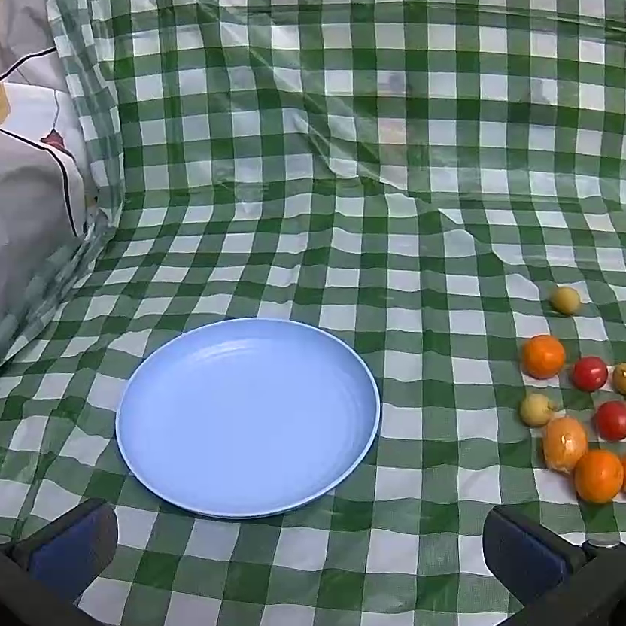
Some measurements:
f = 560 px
shallower of the empty light blue plate and the backrest: The empty light blue plate
the empty light blue plate width, estimated: 198 mm
